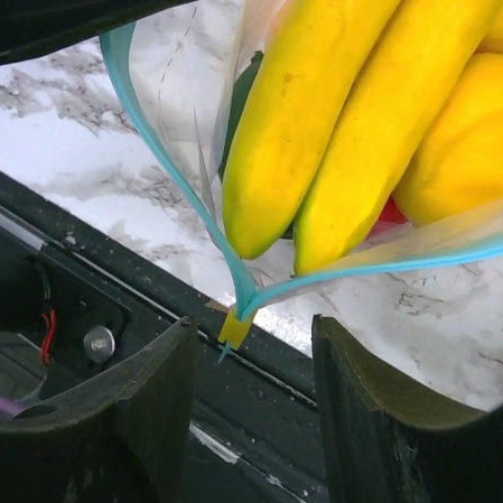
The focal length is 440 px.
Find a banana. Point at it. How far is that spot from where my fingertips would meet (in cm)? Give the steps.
Where the fingertips would meet: at (257, 329), depth ≈ 14.9 cm
Banana: at (319, 49), depth ≈ 14.5 cm
Ahead = object depth − fingertip depth = 14.5 − 14.9 = -0.4 cm
Right of the fingertips ≈ 2.1 cm
Down from the fingertips ≈ -9.3 cm
Distance = √(ahead² + right² + down²) = √((-0.4)² + 2.1² + (-9.3)²) = 9.5 cm
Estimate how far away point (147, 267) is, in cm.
36.3
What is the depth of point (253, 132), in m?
0.151
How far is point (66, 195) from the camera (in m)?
0.384
